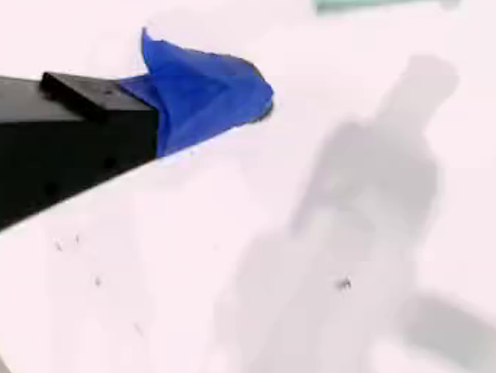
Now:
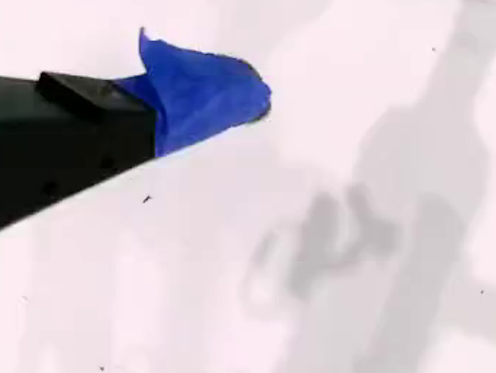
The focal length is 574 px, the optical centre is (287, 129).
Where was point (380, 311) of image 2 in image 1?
out of view
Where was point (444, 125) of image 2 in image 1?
out of view
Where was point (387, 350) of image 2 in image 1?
out of view
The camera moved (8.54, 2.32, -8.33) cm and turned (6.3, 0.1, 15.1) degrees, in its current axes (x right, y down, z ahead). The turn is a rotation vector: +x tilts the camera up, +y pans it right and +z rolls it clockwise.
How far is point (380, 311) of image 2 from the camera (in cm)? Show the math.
Same point in image 1: out of view, so can't triangulate
Depth by eye ≈ 19.4 cm
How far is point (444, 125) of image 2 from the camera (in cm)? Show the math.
Same point in image 1: out of view, so can't triangulate
Depth by eye ≈ 18.2 cm
